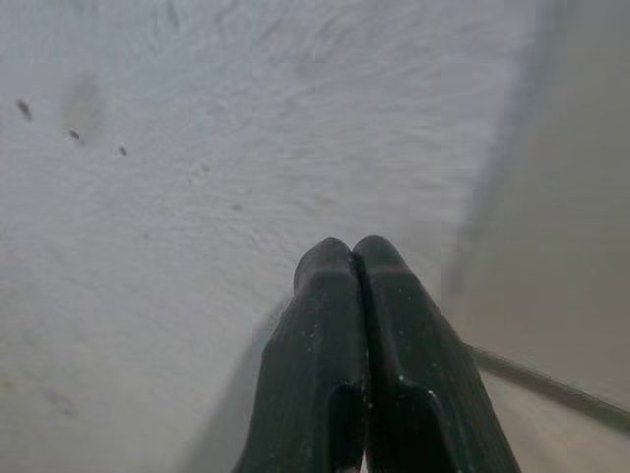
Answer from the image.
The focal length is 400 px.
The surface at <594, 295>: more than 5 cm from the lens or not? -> Yes.
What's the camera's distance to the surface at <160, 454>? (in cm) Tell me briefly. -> Maybe 22.8 cm.
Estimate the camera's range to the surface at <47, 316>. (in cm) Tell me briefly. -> Maybe 25.0 cm.
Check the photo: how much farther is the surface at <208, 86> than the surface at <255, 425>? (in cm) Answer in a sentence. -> I'd say 8.4 cm.
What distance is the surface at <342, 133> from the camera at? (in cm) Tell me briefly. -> Estimated at 12.1 cm.
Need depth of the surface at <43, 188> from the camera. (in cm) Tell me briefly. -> Roughly 21.0 cm from the viewpoint.
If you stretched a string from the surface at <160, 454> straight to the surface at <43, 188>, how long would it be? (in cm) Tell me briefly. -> ~16.1 cm
